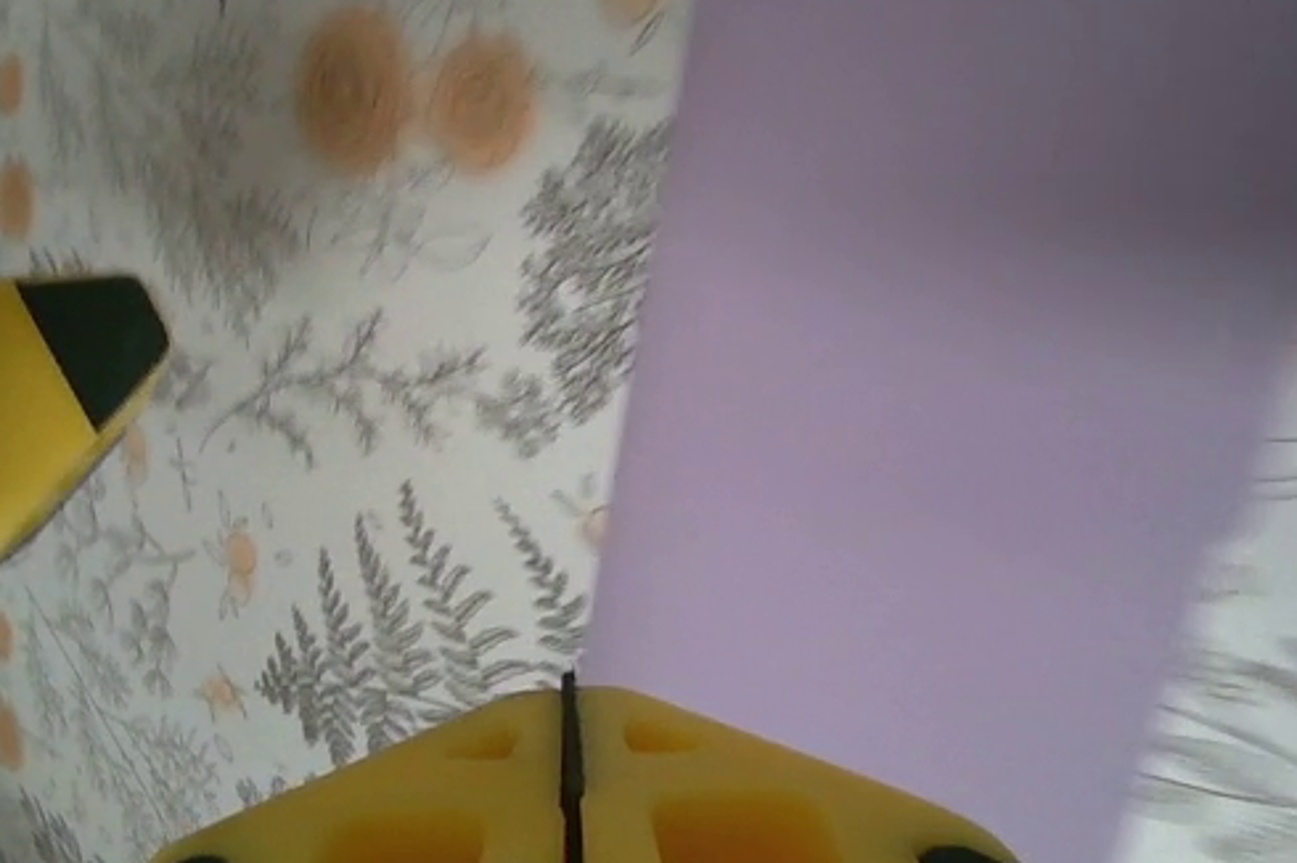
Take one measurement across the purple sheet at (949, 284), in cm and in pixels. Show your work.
Real size ≈ 9.8 cm
Edge pixels: (659, 235), (1288, 343)
Apparent size = √((1288 - 659)² + (343 - 235)²) = 638 px
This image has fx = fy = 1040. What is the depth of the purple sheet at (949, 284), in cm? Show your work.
Distance = focal length · real size / apparent size = 1040 · 9.8 / 638 = 16.0 cm
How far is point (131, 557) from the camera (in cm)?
32.2
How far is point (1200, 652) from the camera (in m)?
0.142
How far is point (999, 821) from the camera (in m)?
0.161
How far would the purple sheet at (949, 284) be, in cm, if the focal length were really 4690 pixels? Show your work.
Distance = focal length · real size / apparent size = 4690 · 9.8 / 638 = 72.0 cm
